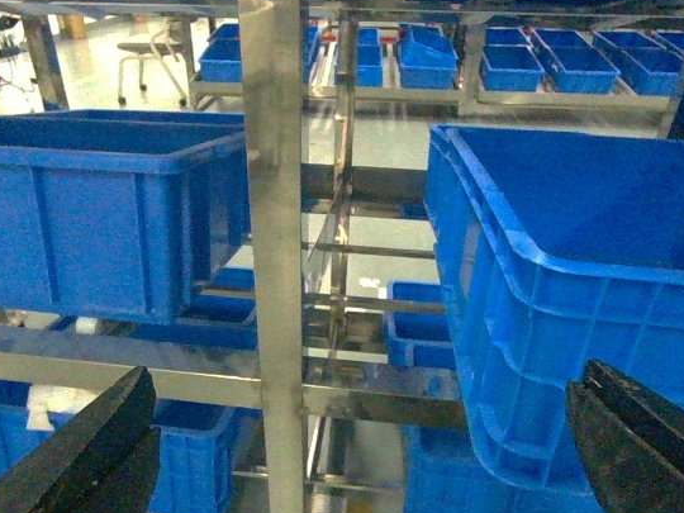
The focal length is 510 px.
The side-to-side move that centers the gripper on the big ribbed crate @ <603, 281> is 14 cm to the right.
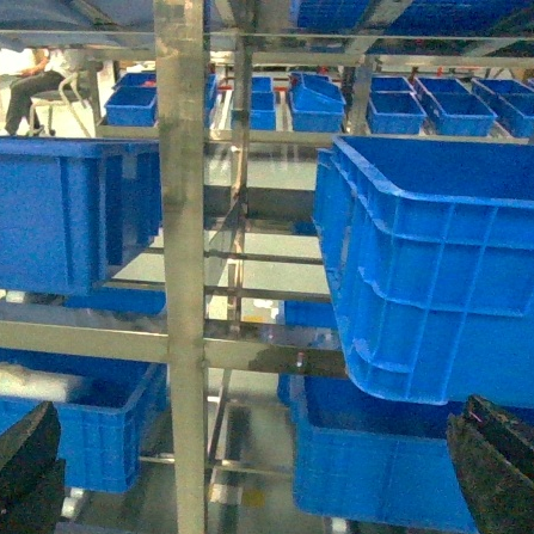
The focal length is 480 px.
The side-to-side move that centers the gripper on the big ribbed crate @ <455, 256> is 15 cm to the right.
